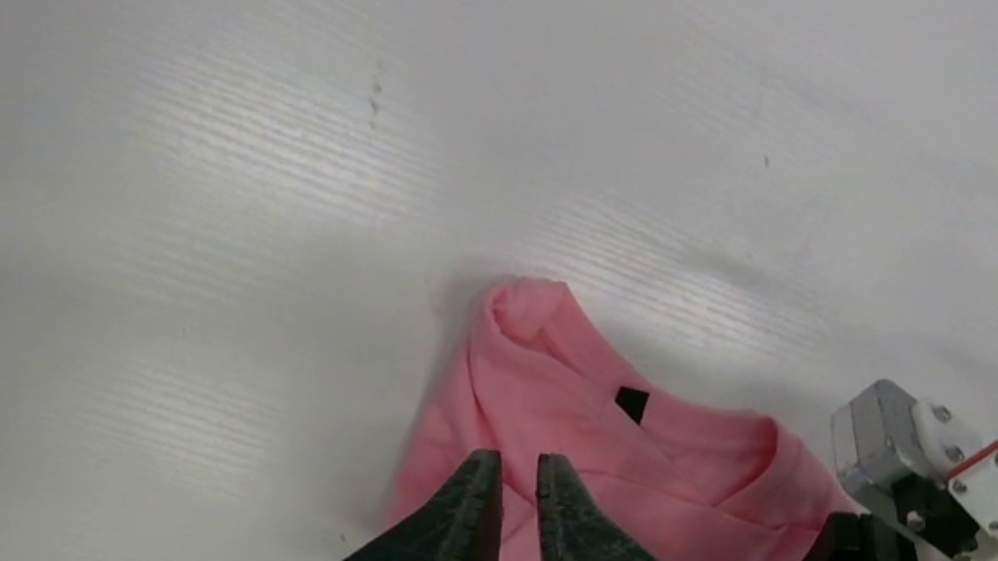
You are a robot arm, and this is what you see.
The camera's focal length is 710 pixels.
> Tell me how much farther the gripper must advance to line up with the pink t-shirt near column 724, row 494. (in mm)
105 millimetres
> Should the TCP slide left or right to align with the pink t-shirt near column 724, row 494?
Right
